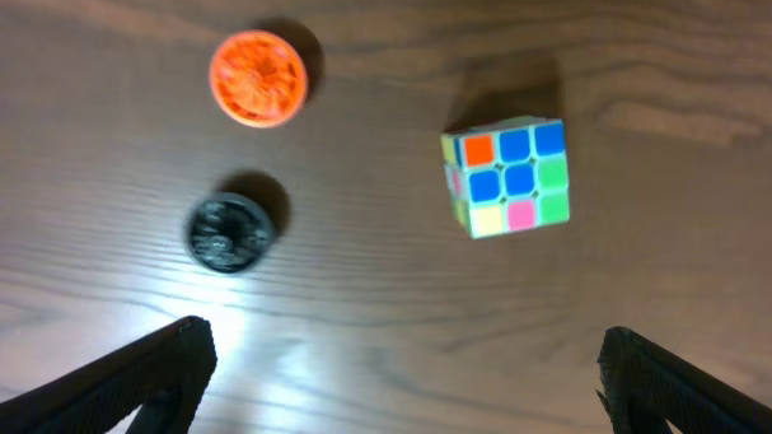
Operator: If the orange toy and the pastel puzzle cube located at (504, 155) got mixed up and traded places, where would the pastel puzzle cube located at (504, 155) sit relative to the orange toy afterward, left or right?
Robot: left
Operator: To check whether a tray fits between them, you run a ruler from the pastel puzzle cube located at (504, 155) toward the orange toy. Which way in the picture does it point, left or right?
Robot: left
